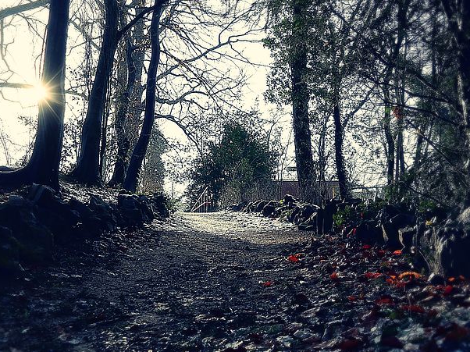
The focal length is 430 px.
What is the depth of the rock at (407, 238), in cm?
445.7
